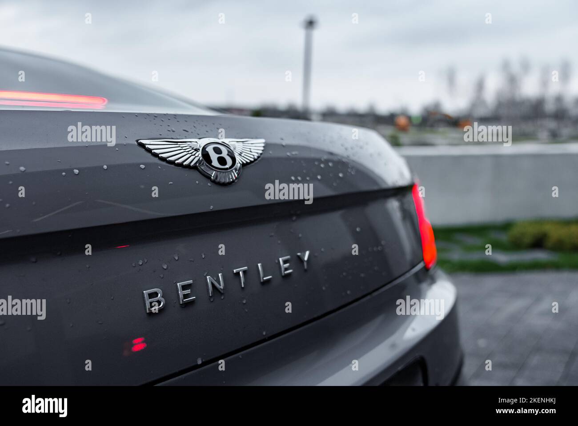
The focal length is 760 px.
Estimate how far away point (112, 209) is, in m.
1.024
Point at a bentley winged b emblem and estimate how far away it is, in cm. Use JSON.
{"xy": [208, 155], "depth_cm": 110.9}
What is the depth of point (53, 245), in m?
0.989
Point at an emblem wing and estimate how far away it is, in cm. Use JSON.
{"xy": [174, 150], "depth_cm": 109.5}
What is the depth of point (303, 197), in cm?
121.0
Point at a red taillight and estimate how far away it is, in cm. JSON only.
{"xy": [425, 231], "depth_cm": 149.2}
